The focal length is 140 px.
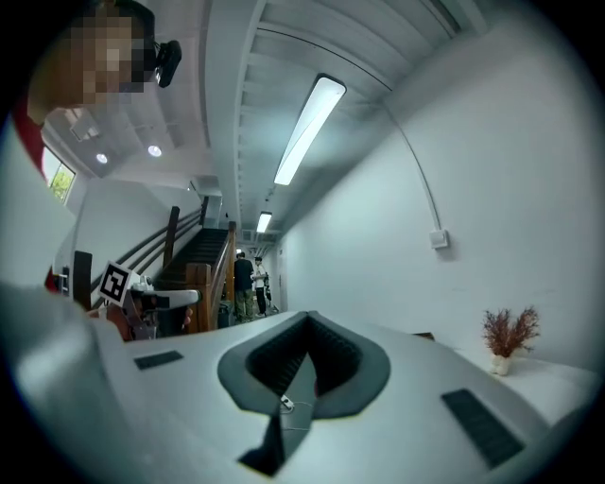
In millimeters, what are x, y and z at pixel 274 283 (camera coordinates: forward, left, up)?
(4452, 1036, -1364)

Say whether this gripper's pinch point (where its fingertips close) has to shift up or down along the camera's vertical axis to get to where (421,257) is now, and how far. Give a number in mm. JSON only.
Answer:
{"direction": "down", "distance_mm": 45}

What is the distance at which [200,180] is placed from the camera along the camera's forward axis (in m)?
5.002

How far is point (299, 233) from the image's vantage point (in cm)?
270.5

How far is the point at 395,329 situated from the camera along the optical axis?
793mm

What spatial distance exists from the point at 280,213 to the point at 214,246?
2.143 meters

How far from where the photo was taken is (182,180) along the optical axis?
181.11 inches

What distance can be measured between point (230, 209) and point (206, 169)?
386.7 centimetres

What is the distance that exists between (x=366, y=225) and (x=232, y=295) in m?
2.890

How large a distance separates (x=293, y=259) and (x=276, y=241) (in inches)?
68.26

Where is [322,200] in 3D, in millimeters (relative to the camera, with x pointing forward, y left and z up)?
(1900, -221, 549)

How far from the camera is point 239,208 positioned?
2758 mm

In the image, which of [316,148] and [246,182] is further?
[246,182]

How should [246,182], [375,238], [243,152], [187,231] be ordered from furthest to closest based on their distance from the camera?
1. [187,231]
2. [246,182]
3. [243,152]
4. [375,238]

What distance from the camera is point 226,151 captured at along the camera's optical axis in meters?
1.273

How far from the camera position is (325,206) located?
1.832m

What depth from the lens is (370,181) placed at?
1.114 metres

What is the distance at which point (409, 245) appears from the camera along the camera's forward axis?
781 millimetres

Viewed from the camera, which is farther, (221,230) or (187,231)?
(221,230)

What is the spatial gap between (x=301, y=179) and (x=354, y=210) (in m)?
1.218

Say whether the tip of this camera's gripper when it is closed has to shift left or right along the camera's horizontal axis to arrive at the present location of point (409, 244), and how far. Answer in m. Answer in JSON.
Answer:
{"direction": "right", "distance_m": 0.653}

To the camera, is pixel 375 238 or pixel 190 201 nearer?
pixel 375 238

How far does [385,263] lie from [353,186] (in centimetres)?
79.9

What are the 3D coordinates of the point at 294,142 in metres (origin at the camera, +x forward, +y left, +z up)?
(1.054, 0.102, 0.828)

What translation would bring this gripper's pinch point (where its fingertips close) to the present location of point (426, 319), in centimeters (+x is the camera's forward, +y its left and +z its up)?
(50.7, -69.8, -40.2)

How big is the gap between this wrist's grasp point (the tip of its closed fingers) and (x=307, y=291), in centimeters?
224.6

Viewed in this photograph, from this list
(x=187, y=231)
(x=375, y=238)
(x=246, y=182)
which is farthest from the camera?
(x=187, y=231)
